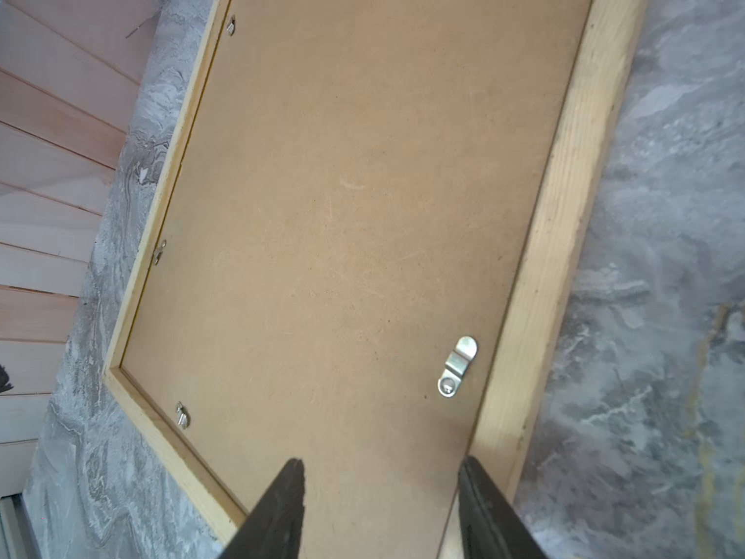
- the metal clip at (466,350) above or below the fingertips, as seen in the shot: Above
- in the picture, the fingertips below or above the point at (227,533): Above
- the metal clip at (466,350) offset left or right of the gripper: Right by 3.5 centimeters
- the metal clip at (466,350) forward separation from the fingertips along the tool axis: 4.0 centimeters
